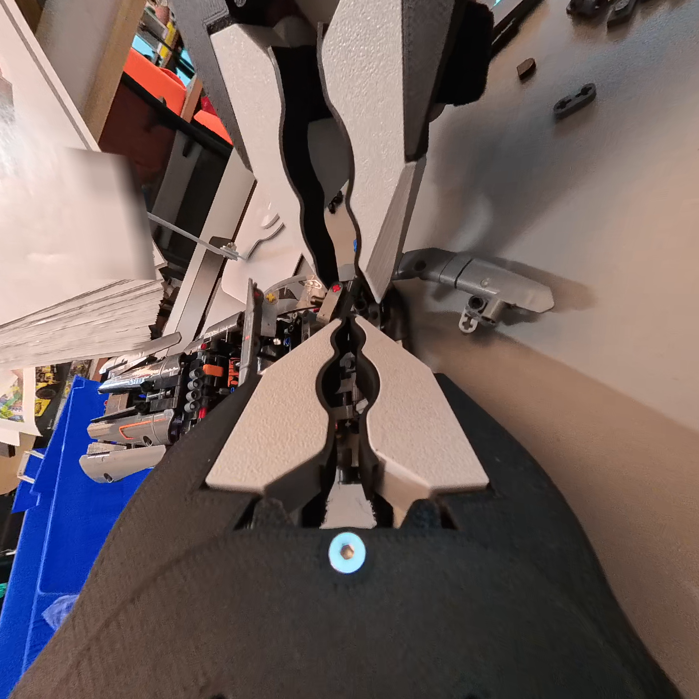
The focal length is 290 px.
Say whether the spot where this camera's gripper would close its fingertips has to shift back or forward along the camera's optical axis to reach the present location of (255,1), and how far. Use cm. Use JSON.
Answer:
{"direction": "back", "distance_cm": 6.2}

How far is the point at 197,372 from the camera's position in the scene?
0.709ft

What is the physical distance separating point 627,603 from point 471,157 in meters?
0.205

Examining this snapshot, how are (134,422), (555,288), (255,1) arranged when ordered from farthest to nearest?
(134,422), (555,288), (255,1)

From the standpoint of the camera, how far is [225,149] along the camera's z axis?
112.3 centimetres

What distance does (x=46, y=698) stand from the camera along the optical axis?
0.038m

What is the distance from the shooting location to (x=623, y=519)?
0.096 meters

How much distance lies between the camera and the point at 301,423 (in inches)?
3.06

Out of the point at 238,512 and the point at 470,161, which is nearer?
the point at 238,512

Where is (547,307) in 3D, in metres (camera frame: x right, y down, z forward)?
(0.073, -0.015, 0.108)

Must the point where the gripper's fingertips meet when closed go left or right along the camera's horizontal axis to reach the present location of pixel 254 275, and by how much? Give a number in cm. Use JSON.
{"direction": "left", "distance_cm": 10.3}

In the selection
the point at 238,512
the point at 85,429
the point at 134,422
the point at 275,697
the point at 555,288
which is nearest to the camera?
the point at 275,697

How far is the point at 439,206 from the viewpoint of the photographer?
17.6 cm

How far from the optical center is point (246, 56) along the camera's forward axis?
0.312ft

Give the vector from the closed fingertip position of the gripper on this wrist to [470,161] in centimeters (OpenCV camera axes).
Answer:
(7.0, -9.3, 1.7)

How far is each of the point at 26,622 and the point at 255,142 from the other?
0.545 m

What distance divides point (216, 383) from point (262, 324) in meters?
0.097

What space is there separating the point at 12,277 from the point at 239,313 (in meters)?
0.125

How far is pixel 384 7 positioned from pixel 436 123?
0.476 feet

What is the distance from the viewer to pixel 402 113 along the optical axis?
0.085 meters

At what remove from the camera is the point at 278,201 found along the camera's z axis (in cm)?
12.4

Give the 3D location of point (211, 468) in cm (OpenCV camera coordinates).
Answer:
(-3.1, 2.7, 6.7)

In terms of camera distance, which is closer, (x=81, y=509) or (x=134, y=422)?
(x=134, y=422)

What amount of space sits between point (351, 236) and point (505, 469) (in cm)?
20.2

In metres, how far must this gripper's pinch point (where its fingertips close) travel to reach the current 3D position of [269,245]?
0.204

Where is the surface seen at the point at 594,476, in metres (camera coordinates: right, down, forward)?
(0.086, 0.045, 0.103)

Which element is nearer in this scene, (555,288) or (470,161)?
(555,288)
